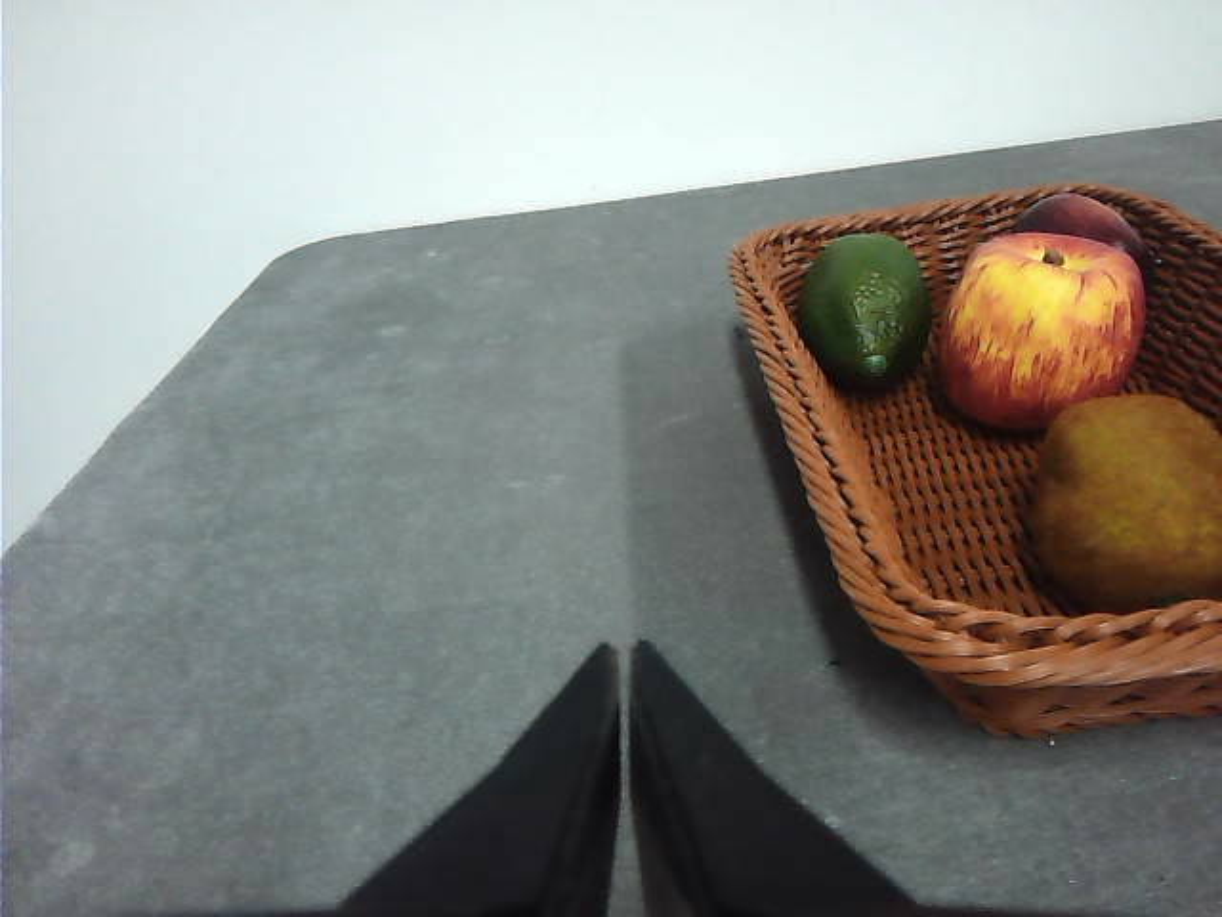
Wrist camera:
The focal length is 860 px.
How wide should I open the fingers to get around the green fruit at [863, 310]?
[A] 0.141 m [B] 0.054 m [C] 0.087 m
B
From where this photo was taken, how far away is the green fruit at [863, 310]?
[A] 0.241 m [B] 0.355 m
B
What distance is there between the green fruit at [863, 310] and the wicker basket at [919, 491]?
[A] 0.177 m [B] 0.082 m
B
